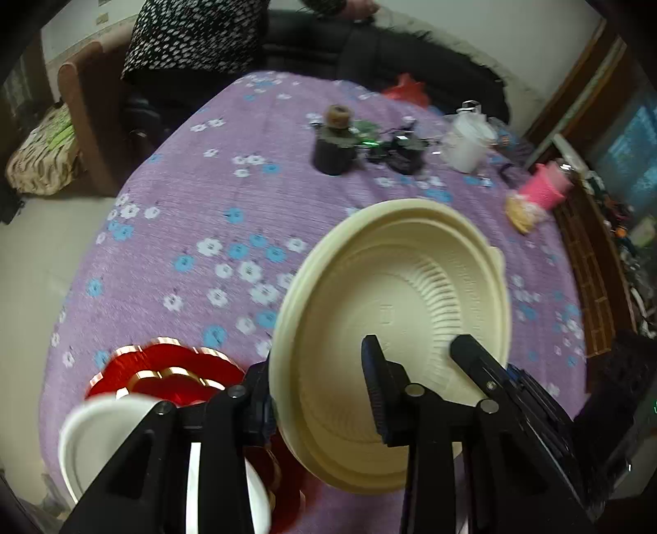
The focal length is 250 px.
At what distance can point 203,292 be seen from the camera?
0.765 ft

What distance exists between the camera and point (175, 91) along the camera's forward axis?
0.43 m

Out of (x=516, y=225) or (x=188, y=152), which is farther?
(x=516, y=225)

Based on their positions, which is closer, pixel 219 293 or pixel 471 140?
pixel 219 293

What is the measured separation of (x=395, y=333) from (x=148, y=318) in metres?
0.23

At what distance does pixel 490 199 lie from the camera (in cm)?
41.2

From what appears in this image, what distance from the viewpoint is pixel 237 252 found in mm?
260

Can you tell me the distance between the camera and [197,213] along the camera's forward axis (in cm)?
26.6

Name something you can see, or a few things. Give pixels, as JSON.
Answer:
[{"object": "white bowl", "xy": [102, 436]}]

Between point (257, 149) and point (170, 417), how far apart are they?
36.1cm

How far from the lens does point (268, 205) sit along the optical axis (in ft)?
0.96

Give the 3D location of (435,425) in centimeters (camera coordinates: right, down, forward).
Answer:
(3.2, 4.4, 6.1)

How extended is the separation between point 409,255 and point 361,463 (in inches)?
4.39

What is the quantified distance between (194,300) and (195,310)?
0.01m

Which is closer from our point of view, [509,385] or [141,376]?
[509,385]

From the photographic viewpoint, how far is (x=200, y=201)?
273mm

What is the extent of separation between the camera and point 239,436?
63mm

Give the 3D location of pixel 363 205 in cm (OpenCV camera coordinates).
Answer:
(4.7, -9.4, 32.2)
